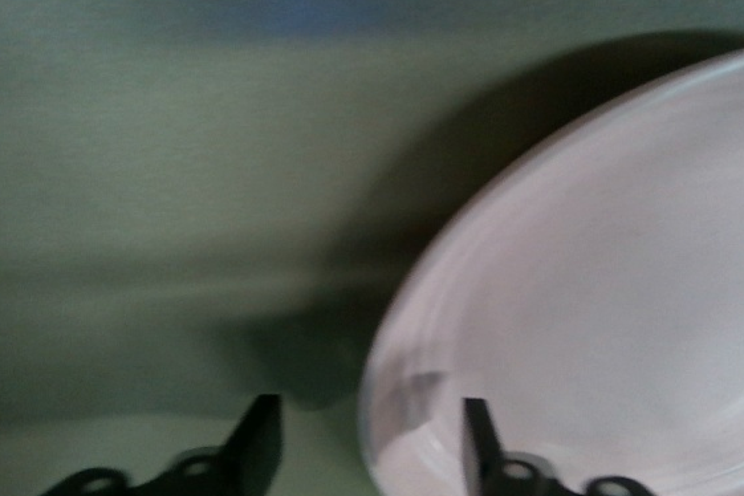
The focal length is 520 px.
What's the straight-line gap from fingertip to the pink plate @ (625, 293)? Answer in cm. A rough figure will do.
9
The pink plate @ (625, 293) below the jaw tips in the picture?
no
